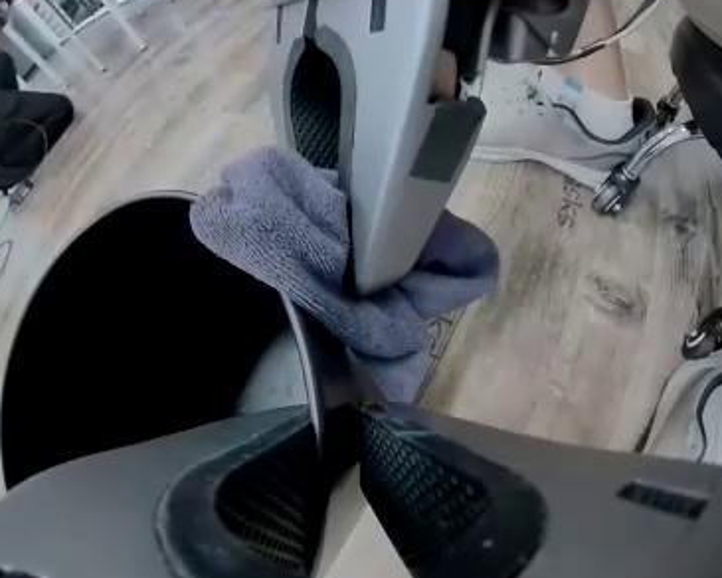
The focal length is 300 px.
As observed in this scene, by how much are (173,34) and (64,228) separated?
3.153 feet

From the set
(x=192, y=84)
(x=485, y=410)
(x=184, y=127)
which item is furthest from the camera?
(x=192, y=84)

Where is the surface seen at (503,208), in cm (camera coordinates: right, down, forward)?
(17.9, -9.8, 34.9)

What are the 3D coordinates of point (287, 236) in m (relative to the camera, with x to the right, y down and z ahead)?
(-0.022, -0.016, 0.088)

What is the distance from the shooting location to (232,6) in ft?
2.620

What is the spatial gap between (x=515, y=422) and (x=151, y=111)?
1034 millimetres

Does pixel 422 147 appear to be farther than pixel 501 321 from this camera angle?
No

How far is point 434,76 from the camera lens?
6.0 cm

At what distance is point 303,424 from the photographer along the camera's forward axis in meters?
0.088

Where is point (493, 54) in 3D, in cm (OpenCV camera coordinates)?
(5.2, -8.8, 9.0)

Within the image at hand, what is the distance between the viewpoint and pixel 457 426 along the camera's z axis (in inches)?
3.42

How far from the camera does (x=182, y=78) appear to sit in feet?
2.170

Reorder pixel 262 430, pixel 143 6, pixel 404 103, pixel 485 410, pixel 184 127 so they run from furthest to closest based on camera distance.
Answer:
pixel 143 6
pixel 184 127
pixel 485 410
pixel 262 430
pixel 404 103

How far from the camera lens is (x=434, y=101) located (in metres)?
0.065

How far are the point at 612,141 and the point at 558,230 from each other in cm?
12.0

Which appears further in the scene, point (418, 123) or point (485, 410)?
point (485, 410)

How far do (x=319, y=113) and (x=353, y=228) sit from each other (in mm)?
57

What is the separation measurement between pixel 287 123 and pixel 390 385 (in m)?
0.119

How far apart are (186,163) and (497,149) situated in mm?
558

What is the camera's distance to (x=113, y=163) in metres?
0.599

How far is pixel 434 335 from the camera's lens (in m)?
0.325

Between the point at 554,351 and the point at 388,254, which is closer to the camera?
the point at 388,254

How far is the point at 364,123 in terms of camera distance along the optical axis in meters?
0.074
